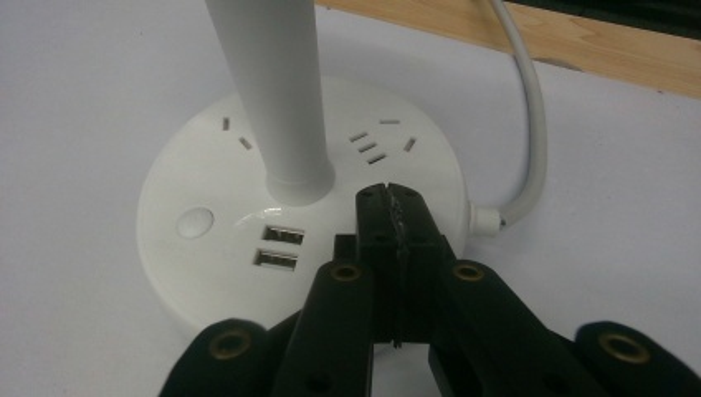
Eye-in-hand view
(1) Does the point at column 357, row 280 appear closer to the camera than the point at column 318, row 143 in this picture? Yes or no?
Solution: Yes
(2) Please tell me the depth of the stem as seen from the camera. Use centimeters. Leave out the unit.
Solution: 8.6
